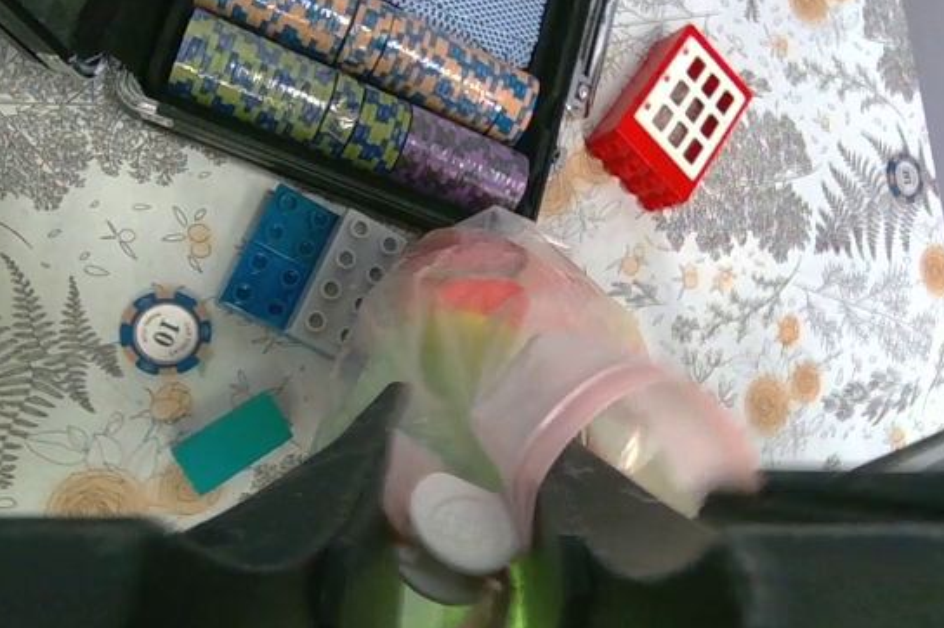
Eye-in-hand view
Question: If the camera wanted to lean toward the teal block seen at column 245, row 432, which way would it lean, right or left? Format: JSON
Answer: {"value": "left"}

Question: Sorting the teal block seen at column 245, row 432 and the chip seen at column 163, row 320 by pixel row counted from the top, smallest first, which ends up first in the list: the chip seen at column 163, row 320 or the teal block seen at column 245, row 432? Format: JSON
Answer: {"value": "the chip"}

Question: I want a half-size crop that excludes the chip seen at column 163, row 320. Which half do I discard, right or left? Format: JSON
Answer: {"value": "left"}

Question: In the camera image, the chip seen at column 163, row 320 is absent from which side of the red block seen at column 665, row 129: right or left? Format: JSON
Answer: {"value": "right"}

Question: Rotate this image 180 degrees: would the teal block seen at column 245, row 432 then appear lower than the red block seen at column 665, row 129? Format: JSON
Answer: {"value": "no"}

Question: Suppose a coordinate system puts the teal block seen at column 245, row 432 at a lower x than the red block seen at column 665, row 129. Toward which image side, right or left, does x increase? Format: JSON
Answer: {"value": "right"}

